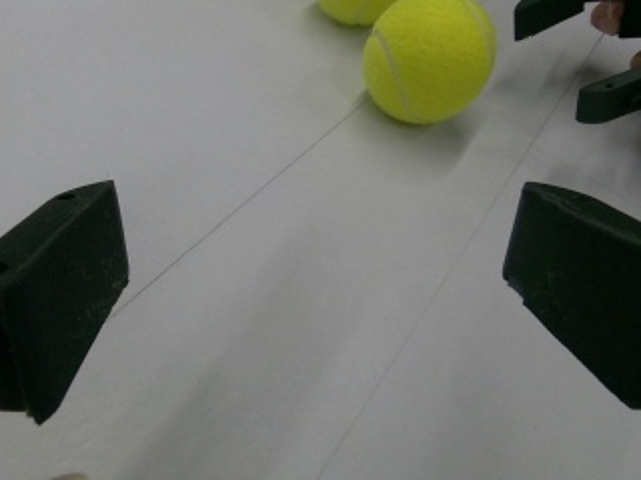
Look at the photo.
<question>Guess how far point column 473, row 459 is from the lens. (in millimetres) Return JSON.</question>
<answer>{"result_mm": 158}</answer>
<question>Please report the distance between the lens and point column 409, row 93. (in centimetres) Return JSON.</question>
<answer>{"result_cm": 22.2}</answer>
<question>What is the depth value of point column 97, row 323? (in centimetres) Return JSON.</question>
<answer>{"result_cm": 8.1}</answer>
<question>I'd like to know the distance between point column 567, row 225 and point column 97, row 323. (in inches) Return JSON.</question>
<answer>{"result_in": 3.5}</answer>
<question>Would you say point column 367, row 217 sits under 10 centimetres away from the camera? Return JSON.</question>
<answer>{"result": false}</answer>
